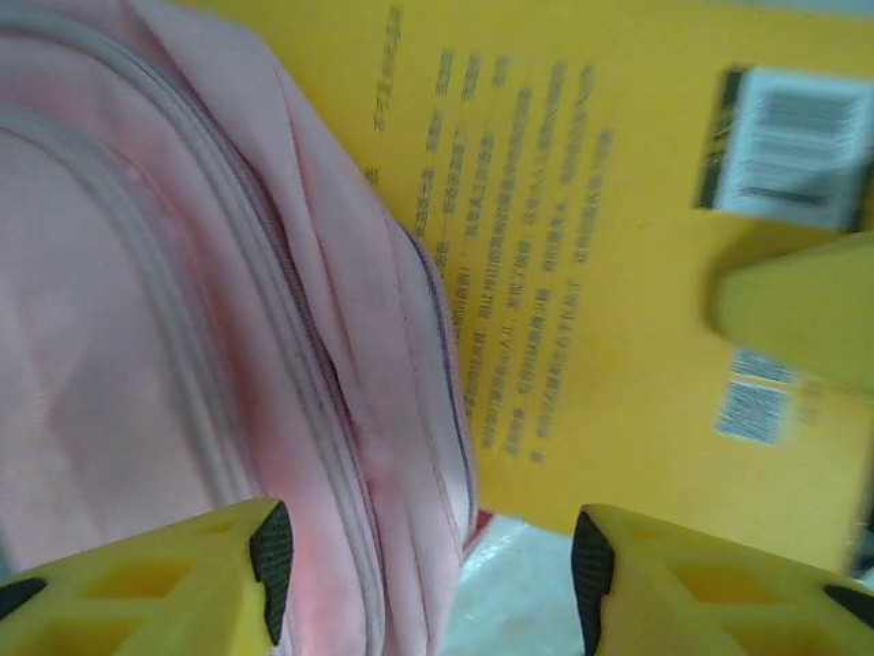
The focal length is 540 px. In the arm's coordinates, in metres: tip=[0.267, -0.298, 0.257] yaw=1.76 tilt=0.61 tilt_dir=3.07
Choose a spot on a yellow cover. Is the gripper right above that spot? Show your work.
Yellow cover: pixel (601, 272)
Where the gripper would land: (399, 486)
Offset right in the image ≈ 0.046 m
Offset up in the image ≈ 0.053 m
Image right, in the arm's axes = (cos(yaw), sin(yaw)) = (cos(1.76), sin(1.76)) = (-0.188, 0.982)
Image up, in the arm's axes = (-sin(yaw), cos(yaw)) = (-0.982, -0.188)
Move = offset right × image right + offset up × image up = 0.046 × (-0.188, 0.982) + 0.053 × (-0.982, -0.188) = (-0.061, 0.035) m
New position = tip + move = (0.267, -0.298) + (-0.061, 0.035) = (0.206, -0.263) m
Length of the move = √((-0.061)² + 0.035²) = 0.070 m
Lined up (within 0.02 m)? 0.070 ≥ 0.02, so no
